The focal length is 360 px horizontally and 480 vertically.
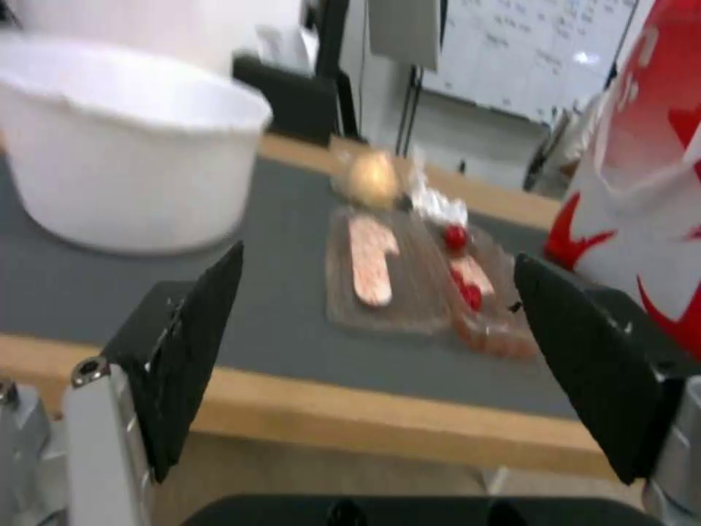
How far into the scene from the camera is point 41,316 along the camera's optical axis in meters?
0.23

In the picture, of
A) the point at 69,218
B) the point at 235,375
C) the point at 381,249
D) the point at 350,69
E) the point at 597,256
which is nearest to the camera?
the point at 235,375

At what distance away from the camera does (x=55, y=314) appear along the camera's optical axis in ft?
0.77

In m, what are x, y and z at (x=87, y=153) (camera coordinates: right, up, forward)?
(-0.189, 0.061, 0.255)

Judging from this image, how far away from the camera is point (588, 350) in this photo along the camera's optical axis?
0.09m

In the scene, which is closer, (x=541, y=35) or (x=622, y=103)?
(x=622, y=103)

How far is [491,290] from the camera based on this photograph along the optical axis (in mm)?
382

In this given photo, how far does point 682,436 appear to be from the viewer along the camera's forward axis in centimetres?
6.9

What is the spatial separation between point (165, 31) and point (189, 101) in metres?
0.42

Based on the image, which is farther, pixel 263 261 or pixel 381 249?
pixel 381 249

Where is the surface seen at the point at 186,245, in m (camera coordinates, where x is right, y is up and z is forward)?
(-0.146, 0.013, 0.318)

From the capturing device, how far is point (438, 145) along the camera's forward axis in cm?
314.6

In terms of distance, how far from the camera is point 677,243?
37.2 centimetres

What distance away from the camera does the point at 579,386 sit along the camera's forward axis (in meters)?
0.10

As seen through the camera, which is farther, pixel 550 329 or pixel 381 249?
pixel 381 249

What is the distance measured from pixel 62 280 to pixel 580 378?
0.32 metres

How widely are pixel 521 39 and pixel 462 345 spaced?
3093 mm

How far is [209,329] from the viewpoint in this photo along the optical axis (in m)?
0.10

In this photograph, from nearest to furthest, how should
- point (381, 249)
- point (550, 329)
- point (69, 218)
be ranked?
1. point (550, 329)
2. point (69, 218)
3. point (381, 249)

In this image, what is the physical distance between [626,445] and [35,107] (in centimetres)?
34.4

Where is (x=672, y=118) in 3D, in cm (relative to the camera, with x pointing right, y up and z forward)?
(34.1, 11.5, 37.0)

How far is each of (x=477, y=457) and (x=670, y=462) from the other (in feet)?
0.64

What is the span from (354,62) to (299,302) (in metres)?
2.77
